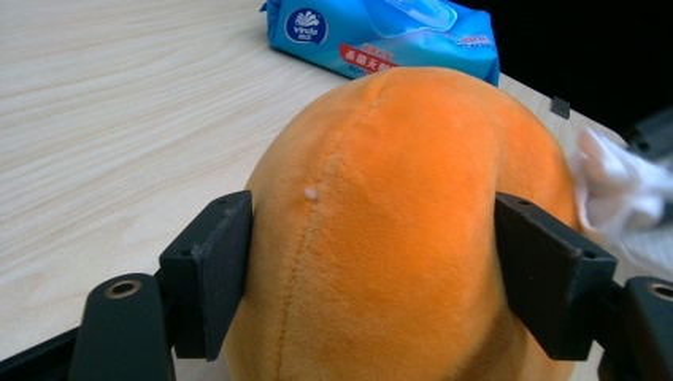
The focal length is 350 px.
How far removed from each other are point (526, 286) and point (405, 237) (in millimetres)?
30

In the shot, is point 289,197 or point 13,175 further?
point 13,175

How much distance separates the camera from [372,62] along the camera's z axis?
11.22 inches

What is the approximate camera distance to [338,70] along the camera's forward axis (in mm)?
300

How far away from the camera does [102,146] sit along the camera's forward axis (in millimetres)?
183

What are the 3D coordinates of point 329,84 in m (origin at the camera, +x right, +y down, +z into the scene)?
(-0.006, -0.090, 0.291)

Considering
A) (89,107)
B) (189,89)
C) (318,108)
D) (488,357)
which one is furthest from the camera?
(189,89)

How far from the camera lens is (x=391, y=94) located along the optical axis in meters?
0.088

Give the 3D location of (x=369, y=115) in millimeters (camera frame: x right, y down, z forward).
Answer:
(8, -18, 83)

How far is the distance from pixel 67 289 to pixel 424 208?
0.460 ft

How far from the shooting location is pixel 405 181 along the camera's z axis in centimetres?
7.4

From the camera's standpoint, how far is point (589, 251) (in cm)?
6.4

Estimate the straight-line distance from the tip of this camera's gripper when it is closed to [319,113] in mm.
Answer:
38

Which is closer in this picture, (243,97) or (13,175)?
(13,175)

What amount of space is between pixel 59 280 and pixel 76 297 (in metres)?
0.011

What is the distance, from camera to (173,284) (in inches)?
2.50

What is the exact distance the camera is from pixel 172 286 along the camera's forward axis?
0.208 feet

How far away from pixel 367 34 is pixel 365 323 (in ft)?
0.837

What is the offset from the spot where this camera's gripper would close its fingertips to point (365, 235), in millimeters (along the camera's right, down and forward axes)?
(-4, 2, -42)

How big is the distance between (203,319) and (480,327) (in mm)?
56

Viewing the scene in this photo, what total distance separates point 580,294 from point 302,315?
0.053 meters

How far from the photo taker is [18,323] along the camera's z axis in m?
0.120

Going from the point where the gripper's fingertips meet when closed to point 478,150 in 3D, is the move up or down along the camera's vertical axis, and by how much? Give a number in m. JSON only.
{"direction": "up", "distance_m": 0.017}

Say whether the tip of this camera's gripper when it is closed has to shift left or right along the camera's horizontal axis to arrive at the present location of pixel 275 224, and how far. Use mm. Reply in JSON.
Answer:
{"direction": "left", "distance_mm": 24}

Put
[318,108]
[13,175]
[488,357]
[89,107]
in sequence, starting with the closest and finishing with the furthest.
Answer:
[488,357], [318,108], [13,175], [89,107]

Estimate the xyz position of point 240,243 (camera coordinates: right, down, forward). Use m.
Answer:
(-0.023, 0.012, 0.081)

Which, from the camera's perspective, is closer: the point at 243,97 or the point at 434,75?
the point at 434,75
